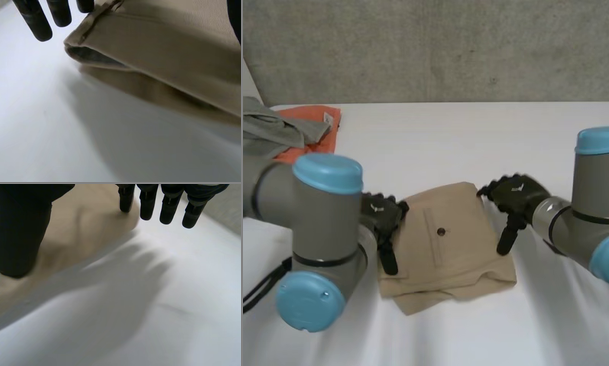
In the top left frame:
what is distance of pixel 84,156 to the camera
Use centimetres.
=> About 18 cm
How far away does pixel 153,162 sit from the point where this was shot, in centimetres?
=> About 17 cm
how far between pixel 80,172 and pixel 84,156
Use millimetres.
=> About 14 mm
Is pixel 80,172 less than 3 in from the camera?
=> Nope
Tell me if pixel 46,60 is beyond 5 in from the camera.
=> Yep
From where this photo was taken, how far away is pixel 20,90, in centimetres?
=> About 25 cm
